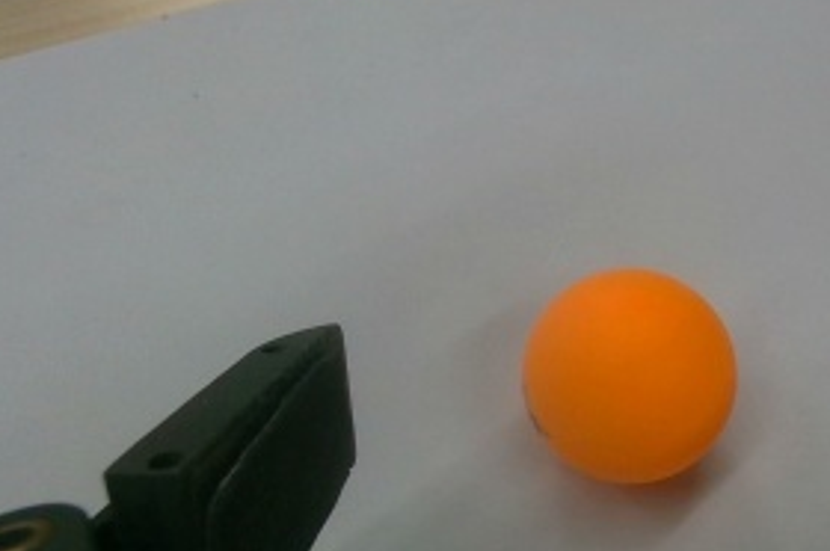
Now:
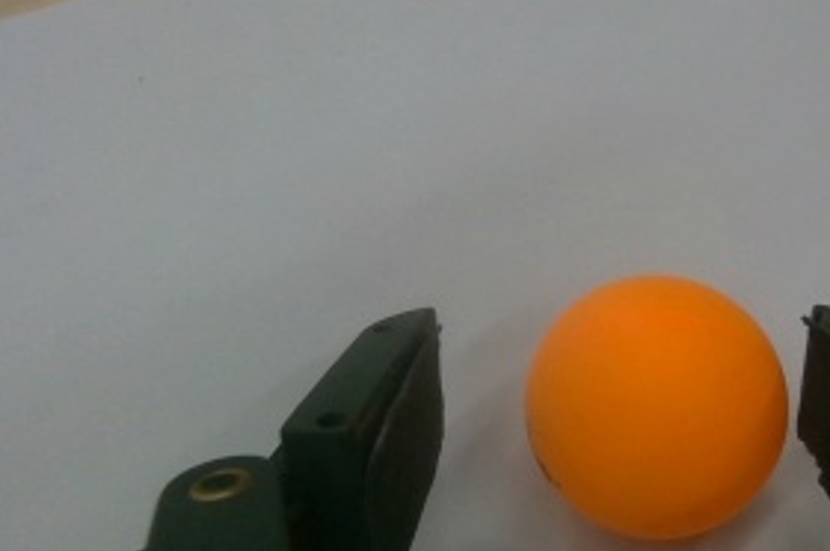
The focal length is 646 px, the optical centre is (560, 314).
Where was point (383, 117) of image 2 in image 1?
[406, 133]
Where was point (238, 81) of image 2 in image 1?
[279, 98]
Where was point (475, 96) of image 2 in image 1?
[487, 116]
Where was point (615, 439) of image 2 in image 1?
[593, 396]
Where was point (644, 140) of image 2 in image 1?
[634, 159]
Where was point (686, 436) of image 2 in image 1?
[649, 394]
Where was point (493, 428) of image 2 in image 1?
[495, 398]
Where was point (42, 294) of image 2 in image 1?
[114, 277]
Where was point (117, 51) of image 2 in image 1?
[172, 70]
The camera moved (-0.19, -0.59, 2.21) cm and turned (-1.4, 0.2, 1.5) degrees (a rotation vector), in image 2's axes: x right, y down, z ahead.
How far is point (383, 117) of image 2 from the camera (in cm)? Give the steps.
Match in image 1: (406, 133)
Lens distortion: small
Corrected for the turn = (406, 133) rotated by (1.4, -0.2, -1.5) degrees = (398, 120)
Parallax in x = 398 - 383 = 15 px
Pixels from centre = 398 - 560 = -162 px
Depth = (focal length · move right - pixels from centre · move ahead) / parallax = (646 · (-0.19) - (-162) · 2.21) / 15 = (-122.74 - (-358.02)) / 15 = 235.28 / 15 = 15.7 cm
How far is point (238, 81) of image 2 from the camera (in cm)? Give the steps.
Match in image 1: (279, 98)
Lens distortion: small
Corrected for the turn = (279, 98) rotated by (1.4, -0.2, -1.5) degrees = (268, 88)
Parallax in x = 268 - 238 = 30 px
Pixels from centre = 268 - 560 = -292 px
Depth = (focal length · move right - pixels from centre · move ahead) / parallax = (646 · (-0.19) - (-292) · 2.21) / 30 = (-122.74 - (-645.32)) / 30 = 522.58 / 30 = 17.4 cm
